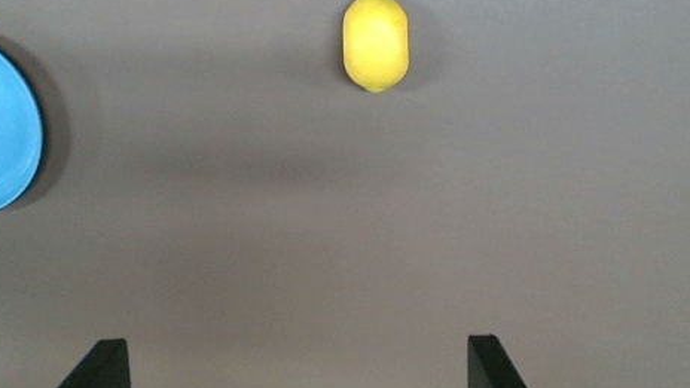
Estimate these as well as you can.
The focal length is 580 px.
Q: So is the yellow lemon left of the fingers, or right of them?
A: Right
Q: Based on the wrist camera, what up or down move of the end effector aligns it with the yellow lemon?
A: 10.1 cm up
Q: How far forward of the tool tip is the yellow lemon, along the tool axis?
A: 32.1 cm
